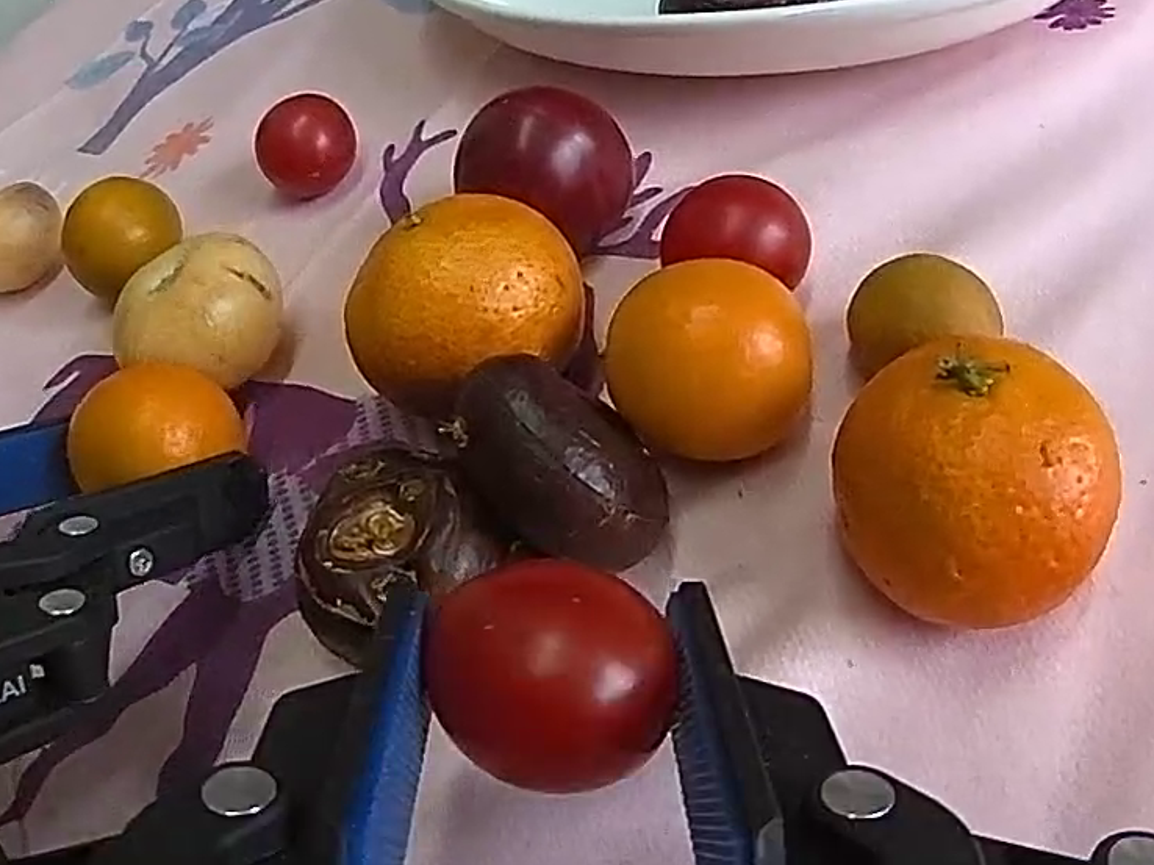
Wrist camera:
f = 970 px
Does the orange tomato near [704, 343] measure wider than 2.8 inches across? Write 1 for yes and 0 for no. Answer: 0
Say the depth of the red tomato near [548, 668]. A rough figure will do. Tell me briefly. Answer: It's about 4 inches away.
